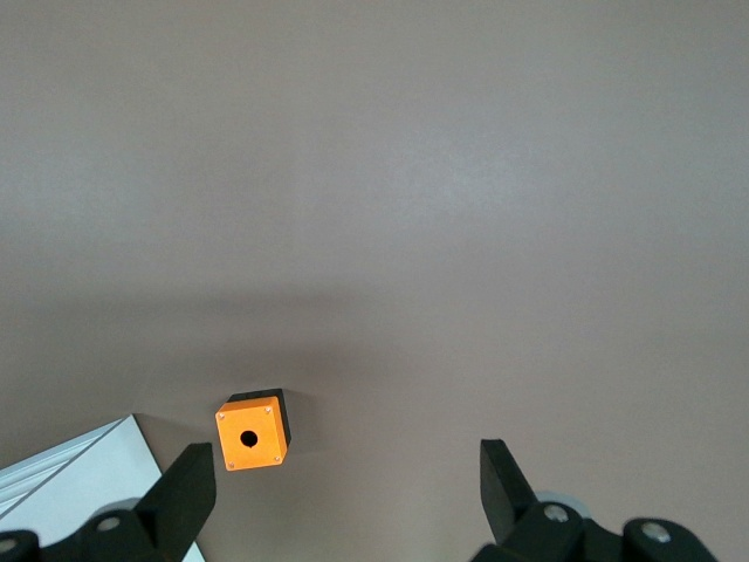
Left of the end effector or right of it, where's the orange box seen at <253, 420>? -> left
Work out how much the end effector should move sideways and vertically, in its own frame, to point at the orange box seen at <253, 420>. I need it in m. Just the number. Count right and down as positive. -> [-0.137, 0.153]
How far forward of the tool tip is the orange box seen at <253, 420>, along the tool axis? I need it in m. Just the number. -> 0.375
